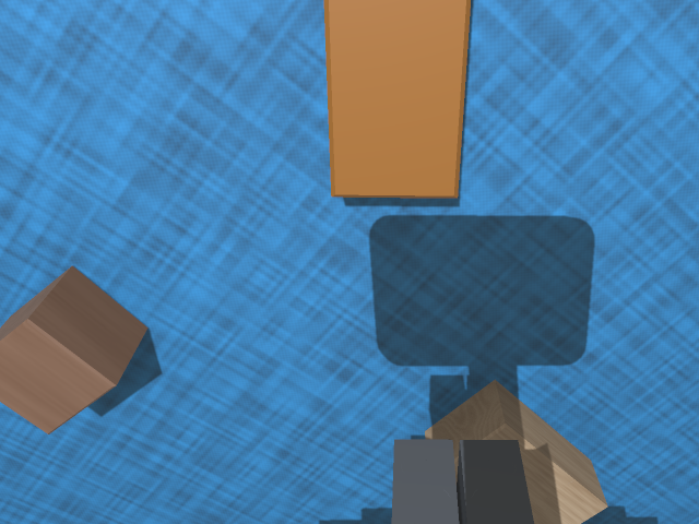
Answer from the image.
What's the planar correction from the current tool axis to the block near column 395, row 96, in cm?
1.2 left, 5.2 up
State whether the cube near column 58, row 352 appears left or right of the gripper.
left
How far forward is the cube near column 58, row 352, measured from the fingertips along where the gripper points, in cm?
6.7
Which way, up or down in the wrist camera picture, should the jaws move so they point straight at the spot at pixel column 437, row 109?
up
Which direction, left or right, aligns the end effector with the block near column 542, row 449?
right
